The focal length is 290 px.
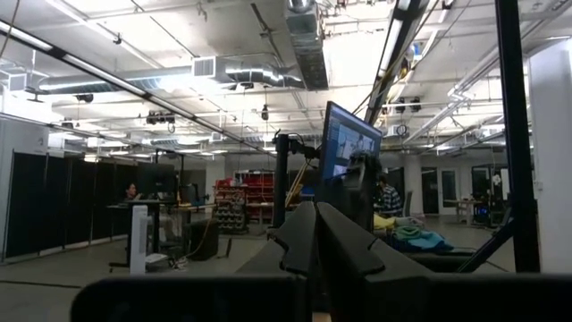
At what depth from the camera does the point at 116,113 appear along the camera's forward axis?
4.734 m

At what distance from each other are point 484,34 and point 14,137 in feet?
18.976

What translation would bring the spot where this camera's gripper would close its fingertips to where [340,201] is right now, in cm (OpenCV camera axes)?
(8.6, 5.0, 42.1)

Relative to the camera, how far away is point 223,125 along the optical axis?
500.1 cm

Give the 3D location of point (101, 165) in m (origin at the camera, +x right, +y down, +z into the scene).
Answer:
(-2.835, 0.018, 4.349)

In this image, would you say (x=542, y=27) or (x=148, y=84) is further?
(x=148, y=84)

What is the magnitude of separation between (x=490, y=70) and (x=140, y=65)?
429.4 cm

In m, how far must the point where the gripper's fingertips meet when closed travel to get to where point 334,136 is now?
0.944

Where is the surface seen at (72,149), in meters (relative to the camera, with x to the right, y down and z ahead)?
(-3.486, -0.227, 4.629)

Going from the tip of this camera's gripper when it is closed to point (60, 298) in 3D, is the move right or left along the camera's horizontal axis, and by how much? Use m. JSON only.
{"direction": "left", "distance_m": 1.976}

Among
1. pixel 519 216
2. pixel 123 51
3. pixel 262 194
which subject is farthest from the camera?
pixel 262 194

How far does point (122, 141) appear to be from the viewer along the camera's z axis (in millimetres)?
4855

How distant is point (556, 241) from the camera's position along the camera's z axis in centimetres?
295.7

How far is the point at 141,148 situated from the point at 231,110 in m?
1.687

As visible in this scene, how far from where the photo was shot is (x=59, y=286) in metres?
2.697

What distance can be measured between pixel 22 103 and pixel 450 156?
20.777ft

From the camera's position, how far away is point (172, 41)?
3.206 m

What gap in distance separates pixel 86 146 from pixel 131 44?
7.897ft

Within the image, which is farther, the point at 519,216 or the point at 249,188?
the point at 249,188

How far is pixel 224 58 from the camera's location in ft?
10.933

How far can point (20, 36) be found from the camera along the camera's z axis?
263.2cm

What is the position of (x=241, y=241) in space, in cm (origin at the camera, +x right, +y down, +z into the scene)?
(-69.8, 116.5, 431.8)

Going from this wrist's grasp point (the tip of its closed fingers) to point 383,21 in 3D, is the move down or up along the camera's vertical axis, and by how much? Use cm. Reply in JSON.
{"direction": "up", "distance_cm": 139.7}

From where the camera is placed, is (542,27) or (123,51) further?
(123,51)

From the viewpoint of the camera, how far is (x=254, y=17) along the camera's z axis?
9.414ft

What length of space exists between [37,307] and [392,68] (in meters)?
3.717

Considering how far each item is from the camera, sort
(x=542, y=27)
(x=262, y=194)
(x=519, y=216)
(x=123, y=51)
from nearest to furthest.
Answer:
(x=519, y=216) < (x=542, y=27) < (x=123, y=51) < (x=262, y=194)
